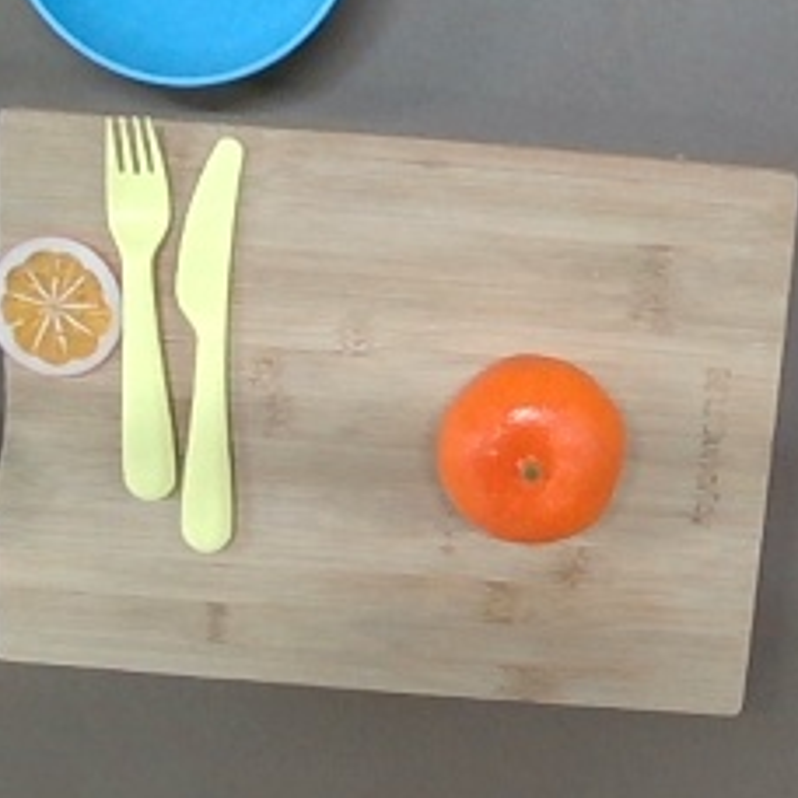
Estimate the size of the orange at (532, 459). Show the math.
Actual span: about 7.4 cm
Opposite edges: (532, 355), (532, 540)
Span in pixels = 540 - 355 = 185 px
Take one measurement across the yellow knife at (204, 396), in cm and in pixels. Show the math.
Actual span: about 16.9 cm
Opposite edges: (200, 551), (211, 152)
Span in pixels = sqrt((211 - 200)^2 + (551 - 152)^2) = 399 px
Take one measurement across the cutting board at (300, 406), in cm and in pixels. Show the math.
Actual span: about 32.4 cm
Opposite edges: (7, 382), (771, 447)
Span in pixels = sqrt((771 - 7)^2 + (447 - 382)^2) = 767 px
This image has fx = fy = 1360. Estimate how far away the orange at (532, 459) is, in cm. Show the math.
Depth = focal length * actual span / span in pixels = 1360 * 7.4 / 185 = 54.4 cm
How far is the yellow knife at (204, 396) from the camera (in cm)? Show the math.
Depth = focal length * actual span / span in pixels = 1360 * 16.9 / 399 = 57.6 cm
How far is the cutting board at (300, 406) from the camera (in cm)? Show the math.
Depth = focal length * actual span / span in pixels = 1360 * 32.4 / 767 = 57.4 cm
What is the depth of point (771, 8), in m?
0.56
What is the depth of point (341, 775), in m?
0.61
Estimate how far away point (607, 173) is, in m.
0.56
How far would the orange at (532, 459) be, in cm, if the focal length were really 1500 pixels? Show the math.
Depth = focal length * actual span / span in pixels = 1500 * 7.4 / 185 = 60.0 cm
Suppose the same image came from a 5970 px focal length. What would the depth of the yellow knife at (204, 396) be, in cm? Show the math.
Depth = focal length * actual span / span in pixels = 5970 * 16.9 / 399 = 252.9 cm
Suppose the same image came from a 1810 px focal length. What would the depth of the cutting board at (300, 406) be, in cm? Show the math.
Depth = focal length * actual span / span in pixels = 1810 * 32.4 / 767 = 76.5 cm
